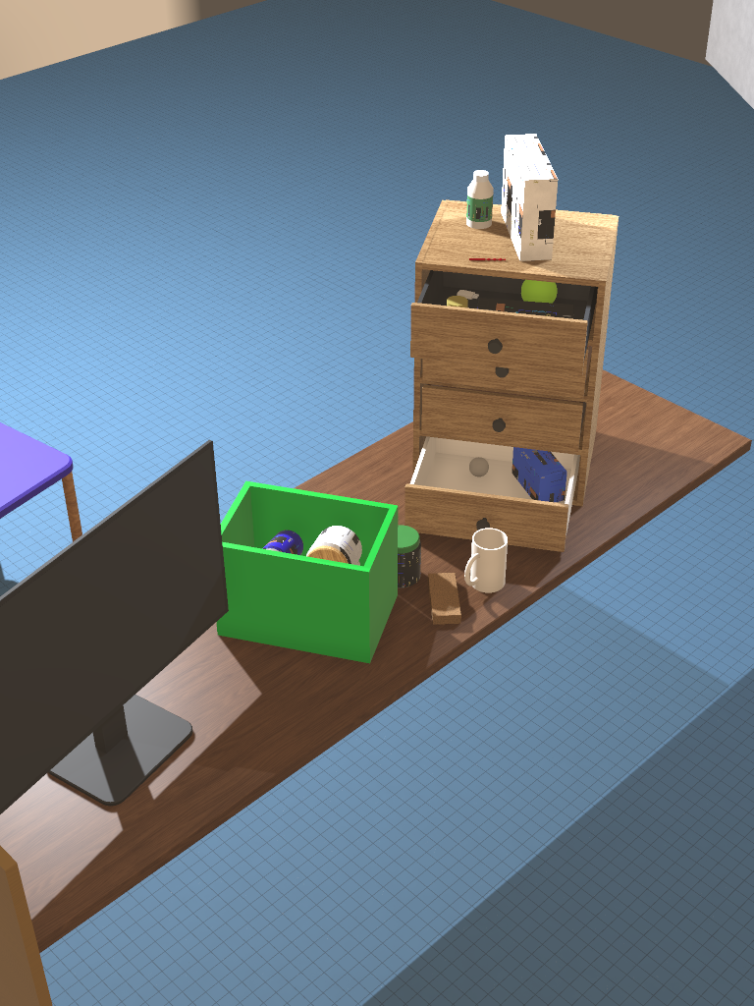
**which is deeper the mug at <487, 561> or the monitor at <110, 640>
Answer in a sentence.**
My answer is the mug.

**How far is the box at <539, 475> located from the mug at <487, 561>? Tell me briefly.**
Around 29 cm, point to point.

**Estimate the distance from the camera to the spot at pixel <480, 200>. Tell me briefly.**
About 280 cm.

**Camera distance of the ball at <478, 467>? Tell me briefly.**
301 cm from the camera.

